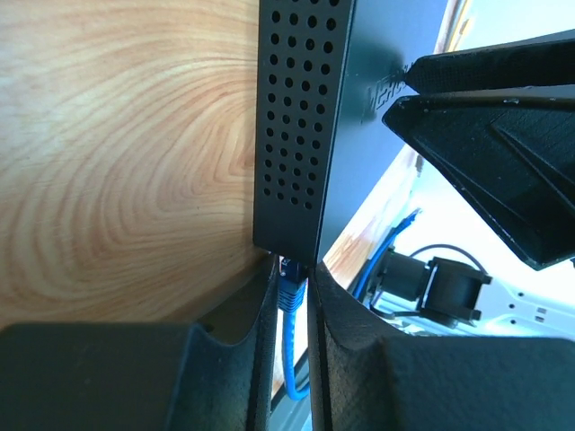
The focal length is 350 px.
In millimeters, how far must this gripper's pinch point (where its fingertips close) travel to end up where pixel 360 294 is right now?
323

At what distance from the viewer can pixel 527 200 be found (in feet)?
0.412

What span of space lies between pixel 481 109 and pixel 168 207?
0.104 meters

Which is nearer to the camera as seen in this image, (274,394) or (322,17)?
(322,17)

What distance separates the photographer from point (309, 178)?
4.12 inches

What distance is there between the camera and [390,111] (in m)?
0.132

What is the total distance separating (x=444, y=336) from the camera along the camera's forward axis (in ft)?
0.108

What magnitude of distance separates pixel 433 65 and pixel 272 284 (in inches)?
4.62

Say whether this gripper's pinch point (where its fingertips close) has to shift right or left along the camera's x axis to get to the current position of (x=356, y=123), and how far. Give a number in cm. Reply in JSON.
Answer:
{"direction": "right", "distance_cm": 2.1}

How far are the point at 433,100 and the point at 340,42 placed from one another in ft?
0.181

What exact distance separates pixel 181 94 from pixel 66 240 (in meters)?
0.037

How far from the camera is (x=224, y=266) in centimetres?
11.5

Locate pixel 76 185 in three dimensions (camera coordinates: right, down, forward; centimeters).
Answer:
(-3.7, -0.6, 5.9)

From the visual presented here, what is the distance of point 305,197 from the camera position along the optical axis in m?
0.108

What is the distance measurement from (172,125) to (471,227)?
791mm

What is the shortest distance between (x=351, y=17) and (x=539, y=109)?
7.0 cm

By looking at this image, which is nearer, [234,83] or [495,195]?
[234,83]

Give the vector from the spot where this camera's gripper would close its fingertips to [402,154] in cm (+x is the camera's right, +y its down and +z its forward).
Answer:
(13.3, -9.7, 27.6)

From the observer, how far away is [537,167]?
0.386 ft

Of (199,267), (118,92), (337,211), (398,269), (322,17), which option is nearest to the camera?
(118,92)

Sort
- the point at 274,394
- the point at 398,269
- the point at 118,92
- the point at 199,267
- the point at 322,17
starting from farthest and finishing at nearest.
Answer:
1. the point at 398,269
2. the point at 274,394
3. the point at 199,267
4. the point at 322,17
5. the point at 118,92

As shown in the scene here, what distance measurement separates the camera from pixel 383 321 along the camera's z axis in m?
0.085

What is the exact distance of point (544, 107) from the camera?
107 mm

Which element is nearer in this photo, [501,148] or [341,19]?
[341,19]

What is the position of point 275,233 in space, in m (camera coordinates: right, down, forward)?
(-0.006, 0.005, 0.120)

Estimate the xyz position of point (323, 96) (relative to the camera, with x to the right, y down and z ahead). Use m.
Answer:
(0.008, -0.032, 0.091)

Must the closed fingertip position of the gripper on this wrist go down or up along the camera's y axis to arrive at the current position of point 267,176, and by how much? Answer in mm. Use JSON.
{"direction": "up", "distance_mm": 34}
